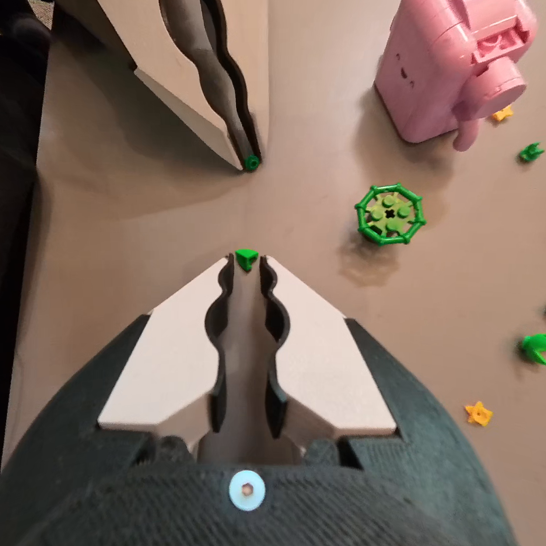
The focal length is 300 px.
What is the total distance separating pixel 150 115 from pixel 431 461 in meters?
0.208

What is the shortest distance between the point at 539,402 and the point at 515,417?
0.48 inches

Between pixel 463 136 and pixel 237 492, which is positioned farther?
pixel 463 136

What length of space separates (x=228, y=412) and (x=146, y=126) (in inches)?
6.71

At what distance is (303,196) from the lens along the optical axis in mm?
163

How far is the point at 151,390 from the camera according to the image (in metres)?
0.067

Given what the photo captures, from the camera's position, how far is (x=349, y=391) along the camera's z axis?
7.2 cm

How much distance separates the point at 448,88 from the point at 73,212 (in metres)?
0.197

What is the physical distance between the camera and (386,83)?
16.0 centimetres

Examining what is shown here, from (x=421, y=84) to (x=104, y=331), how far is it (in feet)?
0.633

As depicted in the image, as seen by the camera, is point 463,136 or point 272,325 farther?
point 463,136

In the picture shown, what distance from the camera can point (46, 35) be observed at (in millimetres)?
265

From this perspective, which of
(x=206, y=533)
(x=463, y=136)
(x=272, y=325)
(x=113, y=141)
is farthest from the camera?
(x=113, y=141)

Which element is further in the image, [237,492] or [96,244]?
[96,244]

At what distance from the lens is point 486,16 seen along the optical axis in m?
0.118

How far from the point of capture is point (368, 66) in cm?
17.5

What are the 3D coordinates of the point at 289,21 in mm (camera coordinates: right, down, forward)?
(8, -148, 185)

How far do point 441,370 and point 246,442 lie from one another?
0.097 m

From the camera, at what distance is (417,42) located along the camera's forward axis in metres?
0.131

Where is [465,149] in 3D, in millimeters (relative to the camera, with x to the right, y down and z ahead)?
(88, -57, 149)

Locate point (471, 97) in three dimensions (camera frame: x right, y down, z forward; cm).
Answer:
(7.6, -6.8, 12.7)

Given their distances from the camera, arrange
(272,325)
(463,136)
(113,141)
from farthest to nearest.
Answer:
(113,141), (463,136), (272,325)

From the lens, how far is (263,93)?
14.5 centimetres
